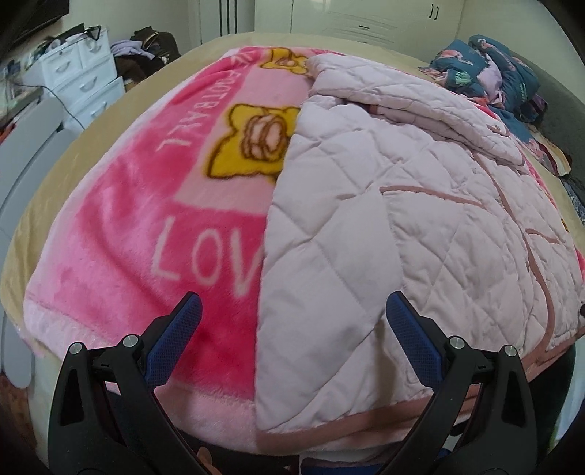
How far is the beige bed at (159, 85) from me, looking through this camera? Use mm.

411

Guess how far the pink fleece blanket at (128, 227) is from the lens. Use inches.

6.3

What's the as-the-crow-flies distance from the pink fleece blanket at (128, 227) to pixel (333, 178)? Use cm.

18.3

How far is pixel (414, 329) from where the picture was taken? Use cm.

7.8

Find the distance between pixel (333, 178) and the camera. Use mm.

180

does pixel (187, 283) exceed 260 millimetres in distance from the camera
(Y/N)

N

